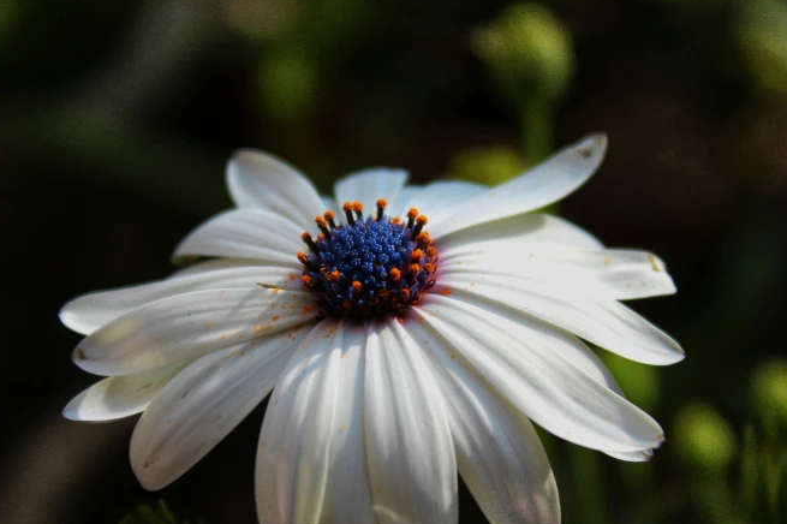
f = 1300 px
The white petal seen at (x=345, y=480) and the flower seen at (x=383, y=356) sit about 14 mm from each other.
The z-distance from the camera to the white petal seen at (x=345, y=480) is 118 mm.
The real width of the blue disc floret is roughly 12 mm.
